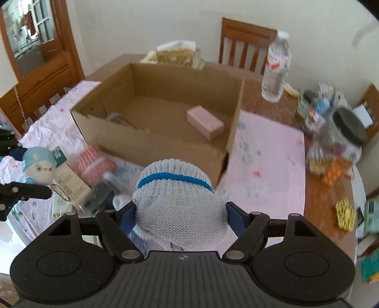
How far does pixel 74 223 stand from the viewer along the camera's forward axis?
7.2cm

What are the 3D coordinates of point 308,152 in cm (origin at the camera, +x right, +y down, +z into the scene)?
(29.5, -2.5, 33.8)

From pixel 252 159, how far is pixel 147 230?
0.281 m

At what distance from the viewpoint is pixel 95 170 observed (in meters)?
0.280

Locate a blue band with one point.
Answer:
[173, 176]

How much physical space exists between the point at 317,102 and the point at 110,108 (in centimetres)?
50.8

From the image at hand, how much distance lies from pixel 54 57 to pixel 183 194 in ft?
2.679

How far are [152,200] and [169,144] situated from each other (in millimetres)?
125

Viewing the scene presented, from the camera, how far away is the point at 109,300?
0.109 ft

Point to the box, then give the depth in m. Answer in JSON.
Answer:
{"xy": [165, 142], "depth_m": 0.228}

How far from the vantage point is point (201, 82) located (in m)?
0.369

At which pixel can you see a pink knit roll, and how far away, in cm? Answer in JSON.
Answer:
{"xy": [94, 163], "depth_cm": 28.7}

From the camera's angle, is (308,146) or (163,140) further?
(308,146)

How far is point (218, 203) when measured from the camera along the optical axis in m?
0.122

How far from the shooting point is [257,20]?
809 mm

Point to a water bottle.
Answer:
(276,68)

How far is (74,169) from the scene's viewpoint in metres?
0.292

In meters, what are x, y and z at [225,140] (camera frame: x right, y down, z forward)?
(0.088, -0.048, 0.362)

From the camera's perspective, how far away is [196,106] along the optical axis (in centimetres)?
42.4

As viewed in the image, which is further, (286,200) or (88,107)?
(88,107)

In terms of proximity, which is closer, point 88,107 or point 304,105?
point 88,107
